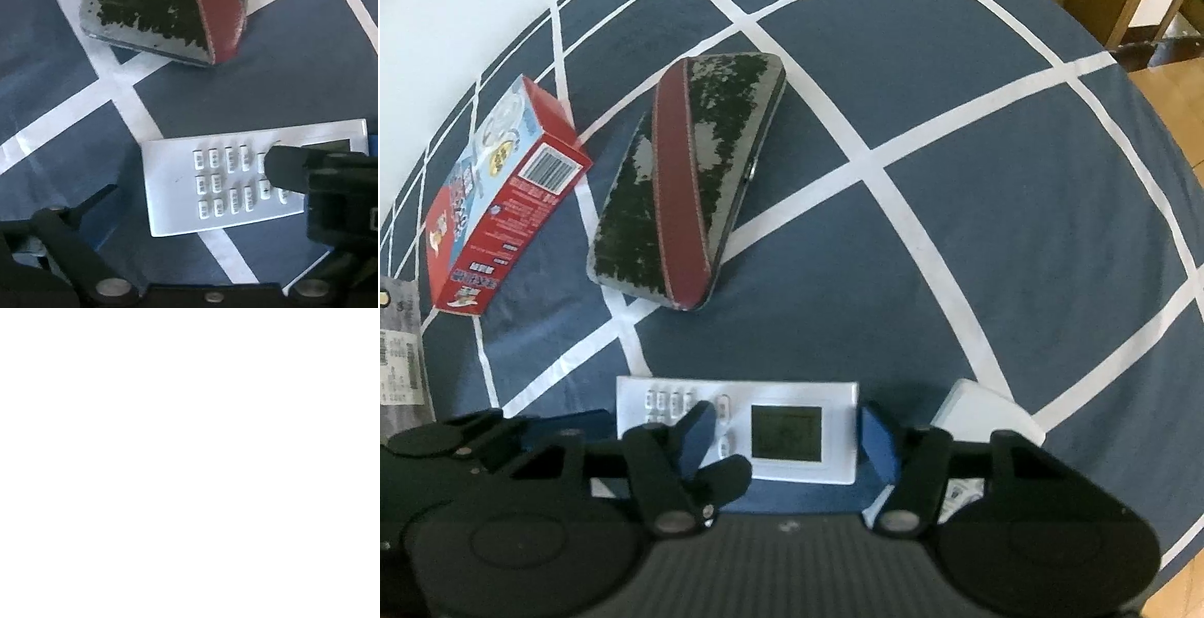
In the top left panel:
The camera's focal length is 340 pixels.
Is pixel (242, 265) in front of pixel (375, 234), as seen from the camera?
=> No.
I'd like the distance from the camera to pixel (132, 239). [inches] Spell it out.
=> Six inches.
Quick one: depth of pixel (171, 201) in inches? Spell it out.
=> Six inches.
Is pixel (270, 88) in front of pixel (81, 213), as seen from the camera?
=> No.
